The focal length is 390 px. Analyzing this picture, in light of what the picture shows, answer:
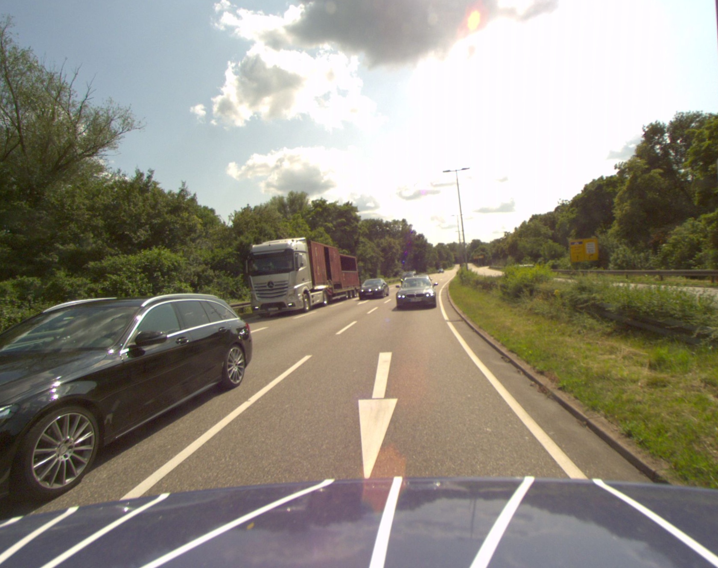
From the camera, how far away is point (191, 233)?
27901 mm

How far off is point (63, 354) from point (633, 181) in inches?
1873

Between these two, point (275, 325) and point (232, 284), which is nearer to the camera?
point (275, 325)

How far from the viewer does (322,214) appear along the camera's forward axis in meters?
60.0

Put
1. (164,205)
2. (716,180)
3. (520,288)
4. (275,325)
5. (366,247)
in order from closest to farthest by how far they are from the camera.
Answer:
(716,180), (520,288), (275,325), (164,205), (366,247)

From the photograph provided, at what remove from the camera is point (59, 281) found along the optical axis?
61.6ft

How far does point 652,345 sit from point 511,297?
903cm

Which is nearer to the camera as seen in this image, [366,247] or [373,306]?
[373,306]

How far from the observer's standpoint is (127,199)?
25755mm

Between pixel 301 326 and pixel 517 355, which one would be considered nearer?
pixel 517 355

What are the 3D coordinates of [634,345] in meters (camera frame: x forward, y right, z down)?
(6.09, 4.66, 1.04)

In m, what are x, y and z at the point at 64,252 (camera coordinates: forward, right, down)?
(21.21, -14.61, -1.57)

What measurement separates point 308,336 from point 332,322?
3402mm

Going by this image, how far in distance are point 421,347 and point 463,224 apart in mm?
26481

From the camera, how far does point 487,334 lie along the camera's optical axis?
9.29 m

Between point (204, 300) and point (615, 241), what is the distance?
3633 centimetres

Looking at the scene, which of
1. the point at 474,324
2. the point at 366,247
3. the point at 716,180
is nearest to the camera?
the point at 716,180

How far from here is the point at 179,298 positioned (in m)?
22.4

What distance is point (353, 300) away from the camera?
97.2ft

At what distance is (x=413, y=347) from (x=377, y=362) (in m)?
1.68

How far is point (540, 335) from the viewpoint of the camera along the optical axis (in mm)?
8111

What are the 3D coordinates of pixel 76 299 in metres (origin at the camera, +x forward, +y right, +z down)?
(19.13, -12.68, 0.71)

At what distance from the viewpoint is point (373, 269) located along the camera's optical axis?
73805 millimetres
